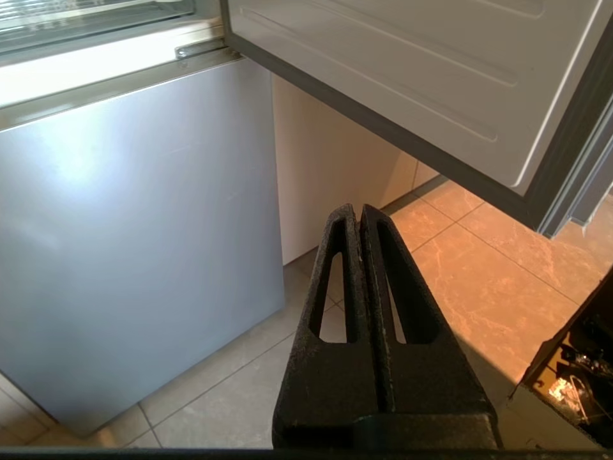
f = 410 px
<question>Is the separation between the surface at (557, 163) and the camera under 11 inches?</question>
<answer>no</answer>
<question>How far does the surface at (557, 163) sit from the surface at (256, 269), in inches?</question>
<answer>30.7</answer>
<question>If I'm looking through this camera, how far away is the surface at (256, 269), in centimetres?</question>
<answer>104.5</answer>
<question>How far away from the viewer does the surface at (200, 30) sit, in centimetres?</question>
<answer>68.9</answer>
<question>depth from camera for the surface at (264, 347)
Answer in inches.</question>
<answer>45.7</answer>
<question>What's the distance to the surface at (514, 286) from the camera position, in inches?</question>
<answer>50.4</answer>
